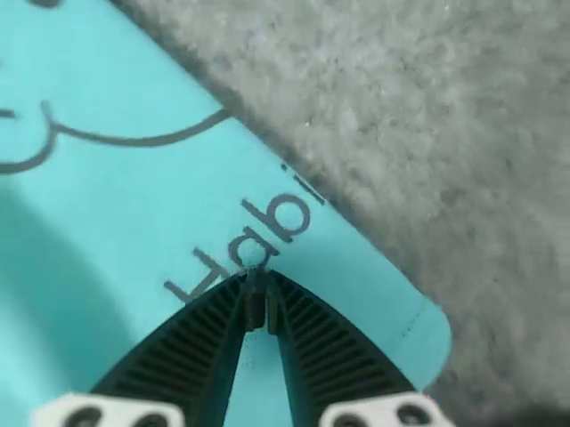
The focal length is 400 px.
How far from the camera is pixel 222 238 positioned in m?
0.13

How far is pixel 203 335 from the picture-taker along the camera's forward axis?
0.10 m

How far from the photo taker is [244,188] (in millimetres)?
126

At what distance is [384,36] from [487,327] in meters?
0.11

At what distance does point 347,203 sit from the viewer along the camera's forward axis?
0.442 ft

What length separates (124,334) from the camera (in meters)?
0.13

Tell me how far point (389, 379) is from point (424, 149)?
7.7cm

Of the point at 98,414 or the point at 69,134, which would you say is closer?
the point at 98,414

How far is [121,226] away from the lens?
0.405 ft

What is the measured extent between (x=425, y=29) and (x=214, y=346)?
0.11 metres

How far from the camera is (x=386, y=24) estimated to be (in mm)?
120

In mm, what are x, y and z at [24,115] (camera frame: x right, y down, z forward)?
(-78, -29, 117)

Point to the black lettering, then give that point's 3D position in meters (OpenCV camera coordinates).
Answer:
(248, 237), at (-0.015, 0.008, 0.132)

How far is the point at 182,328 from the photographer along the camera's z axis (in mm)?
99

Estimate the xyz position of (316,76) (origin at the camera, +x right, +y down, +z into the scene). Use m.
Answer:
(0.007, -0.042, 0.122)

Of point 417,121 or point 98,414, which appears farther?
point 417,121

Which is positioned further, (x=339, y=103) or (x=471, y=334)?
(x=471, y=334)

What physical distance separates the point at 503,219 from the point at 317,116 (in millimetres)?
76
